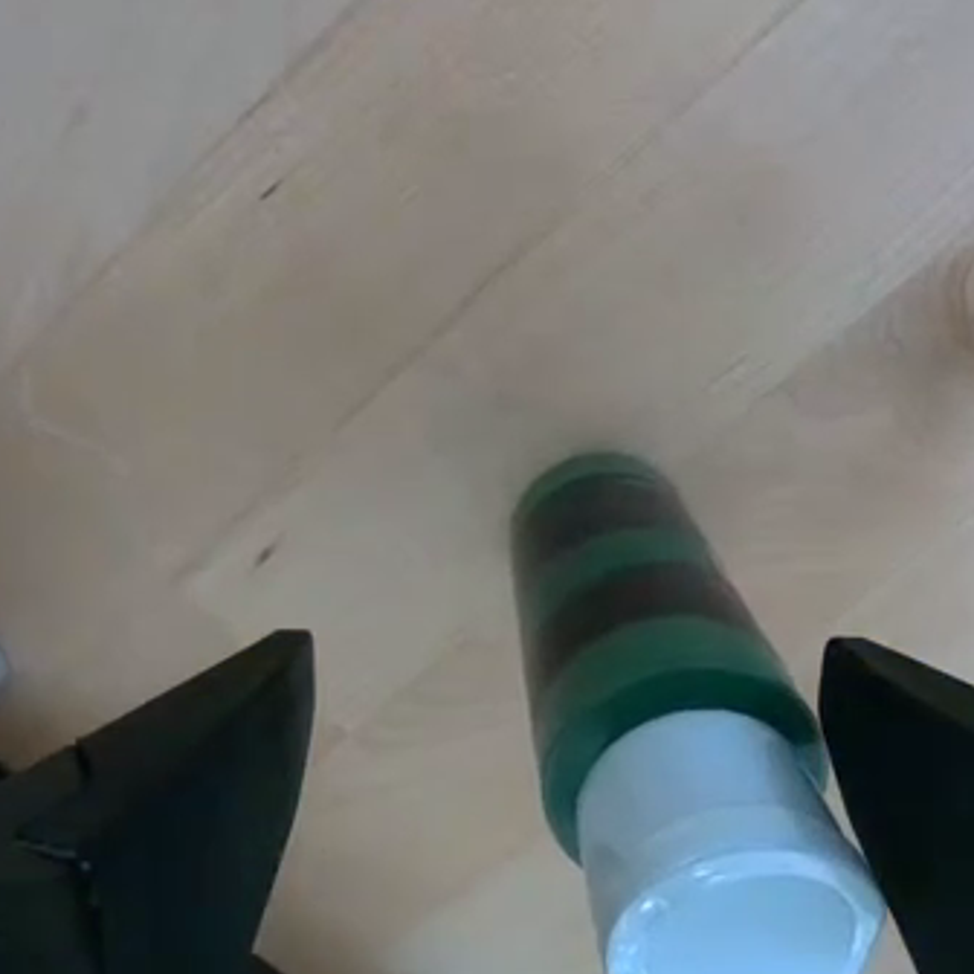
Sideways distance, fingertips to the green-banded paint bottle? (in metres) Format: JSON Positive means right.
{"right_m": 0.010}
Estimate the camera's range to the green-banded paint bottle. (in metres) Format: JSON
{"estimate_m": 0.109}
